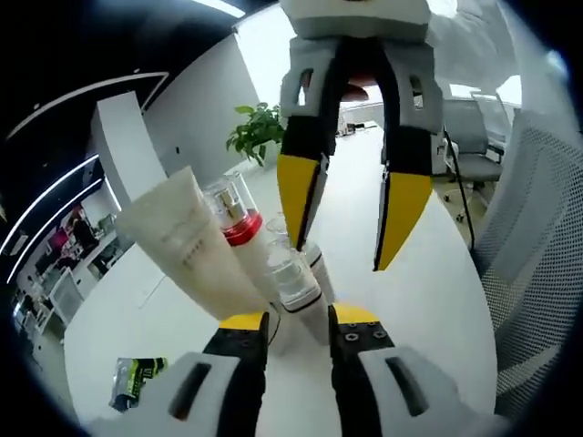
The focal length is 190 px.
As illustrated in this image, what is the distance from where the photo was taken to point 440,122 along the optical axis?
64 millimetres

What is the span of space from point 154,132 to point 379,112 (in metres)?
3.725

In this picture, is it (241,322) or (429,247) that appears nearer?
(241,322)

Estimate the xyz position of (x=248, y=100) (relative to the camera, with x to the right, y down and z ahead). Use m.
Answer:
(-0.616, -1.529, 2.105)

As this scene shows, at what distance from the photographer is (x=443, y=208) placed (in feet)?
0.844

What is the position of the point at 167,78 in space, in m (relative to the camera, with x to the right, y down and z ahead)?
(-2.170, -2.362, 2.034)

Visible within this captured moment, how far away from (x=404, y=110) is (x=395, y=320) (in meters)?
0.180

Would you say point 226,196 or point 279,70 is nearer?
point 226,196

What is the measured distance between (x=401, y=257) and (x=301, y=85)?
22.2 cm

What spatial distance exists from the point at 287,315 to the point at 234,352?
0.504 feet

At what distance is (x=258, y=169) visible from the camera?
957 millimetres

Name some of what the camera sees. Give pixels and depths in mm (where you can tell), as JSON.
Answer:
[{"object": "cream tube", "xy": [187, 241], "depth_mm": 98}, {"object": "potted plant", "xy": [255, 132], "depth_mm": 817}, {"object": "small clear-capped bottle", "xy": [290, 278]}, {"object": "red band", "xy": [242, 231]}, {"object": "round white table", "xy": [428, 300], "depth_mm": 153}]

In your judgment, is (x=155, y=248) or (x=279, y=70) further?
(x=279, y=70)

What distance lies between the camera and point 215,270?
4.34 inches

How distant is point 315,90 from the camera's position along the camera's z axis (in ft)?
0.276

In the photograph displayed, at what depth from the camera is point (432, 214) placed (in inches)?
10.16

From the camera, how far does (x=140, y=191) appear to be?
1.969 m

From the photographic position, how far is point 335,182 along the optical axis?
490mm
